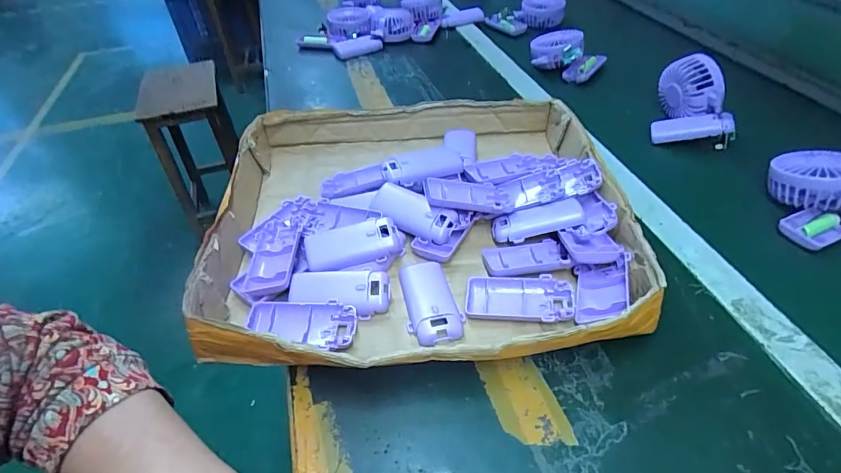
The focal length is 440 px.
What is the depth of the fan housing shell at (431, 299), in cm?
41.0
